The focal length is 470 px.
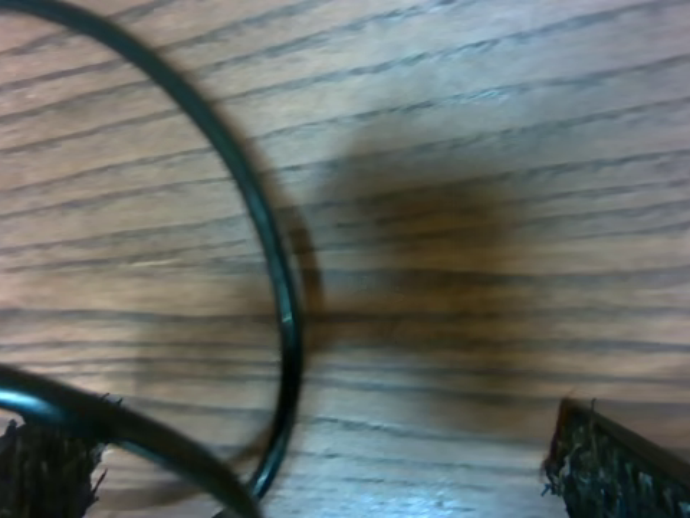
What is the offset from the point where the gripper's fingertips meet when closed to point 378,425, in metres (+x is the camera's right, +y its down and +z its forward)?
(0.010, 0.003, 0.010)

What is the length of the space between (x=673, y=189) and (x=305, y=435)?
0.301ft

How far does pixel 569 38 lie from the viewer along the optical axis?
87mm

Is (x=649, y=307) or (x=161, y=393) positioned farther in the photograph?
(x=161, y=393)

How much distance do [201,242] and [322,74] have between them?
4.5 centimetres

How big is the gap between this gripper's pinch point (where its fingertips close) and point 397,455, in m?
0.021

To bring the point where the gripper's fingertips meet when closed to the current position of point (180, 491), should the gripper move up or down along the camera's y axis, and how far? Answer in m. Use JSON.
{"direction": "down", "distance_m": 0.025}

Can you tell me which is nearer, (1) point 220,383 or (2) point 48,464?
(2) point 48,464

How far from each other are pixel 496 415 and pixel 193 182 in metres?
0.084

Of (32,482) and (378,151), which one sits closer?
(32,482)

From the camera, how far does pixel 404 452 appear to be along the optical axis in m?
0.105

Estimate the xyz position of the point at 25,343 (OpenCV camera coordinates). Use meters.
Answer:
(-0.083, 0.022, 0.117)

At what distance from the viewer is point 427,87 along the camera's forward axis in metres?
0.093

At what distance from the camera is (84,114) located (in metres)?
0.105

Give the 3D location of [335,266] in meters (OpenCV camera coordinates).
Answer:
(-0.002, 0.002, 0.101)

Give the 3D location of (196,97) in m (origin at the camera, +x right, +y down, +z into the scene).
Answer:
(-0.032, -0.035, 0.100)

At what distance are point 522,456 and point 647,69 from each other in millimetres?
81

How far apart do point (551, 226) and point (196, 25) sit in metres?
0.085

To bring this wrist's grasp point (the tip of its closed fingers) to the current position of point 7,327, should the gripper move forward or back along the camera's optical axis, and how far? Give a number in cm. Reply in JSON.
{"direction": "forward", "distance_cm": 2.3}

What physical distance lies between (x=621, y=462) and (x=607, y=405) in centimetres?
2.3

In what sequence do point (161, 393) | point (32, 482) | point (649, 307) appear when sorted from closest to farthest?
point (32, 482)
point (649, 307)
point (161, 393)

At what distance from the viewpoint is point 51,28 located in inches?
4.06

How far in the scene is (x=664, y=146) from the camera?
0.088 meters

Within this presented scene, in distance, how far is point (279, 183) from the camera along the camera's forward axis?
0.100 metres

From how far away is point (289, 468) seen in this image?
0.363 ft

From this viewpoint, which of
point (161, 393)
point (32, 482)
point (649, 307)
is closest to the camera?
point (32, 482)

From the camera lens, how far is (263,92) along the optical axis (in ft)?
0.321
